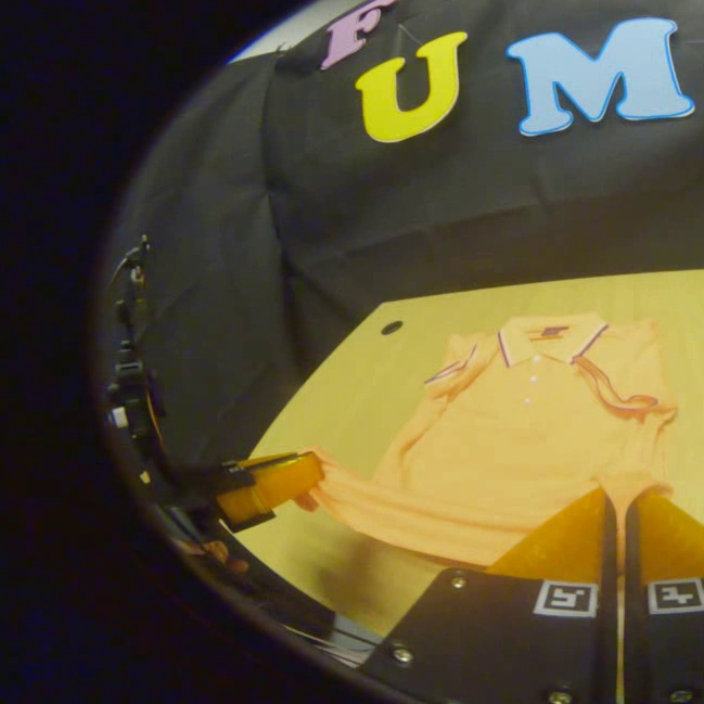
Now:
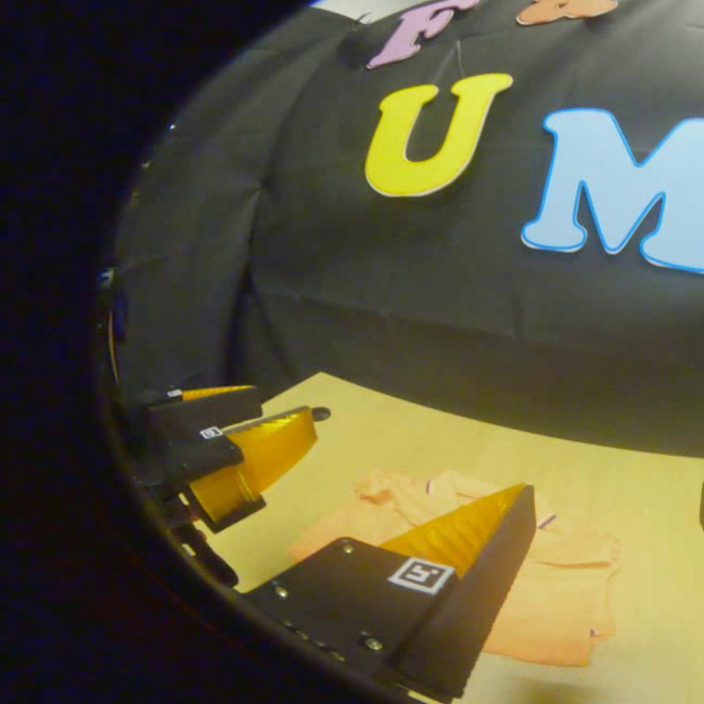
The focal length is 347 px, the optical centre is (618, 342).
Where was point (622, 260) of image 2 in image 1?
[606, 124]
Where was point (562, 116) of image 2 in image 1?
[520, 45]
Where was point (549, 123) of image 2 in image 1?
[511, 51]
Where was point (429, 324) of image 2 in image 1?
[466, 221]
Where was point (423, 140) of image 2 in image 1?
[410, 94]
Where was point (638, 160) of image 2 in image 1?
[593, 56]
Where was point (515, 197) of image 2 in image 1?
[505, 107]
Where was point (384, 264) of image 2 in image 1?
[412, 191]
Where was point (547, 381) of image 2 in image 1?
[577, 233]
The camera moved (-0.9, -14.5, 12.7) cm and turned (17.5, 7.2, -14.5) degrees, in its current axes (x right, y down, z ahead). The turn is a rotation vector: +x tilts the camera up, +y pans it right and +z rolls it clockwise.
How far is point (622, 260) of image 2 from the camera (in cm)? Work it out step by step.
In image 1: (606, 124)
Lens distortion: too large to triangulate
Estimated depth ≈ 54.2 cm
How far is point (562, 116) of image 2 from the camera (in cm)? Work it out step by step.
In image 1: (520, 45)
Lens distortion: too large to triangulate
Estimated depth ≈ 48.2 cm
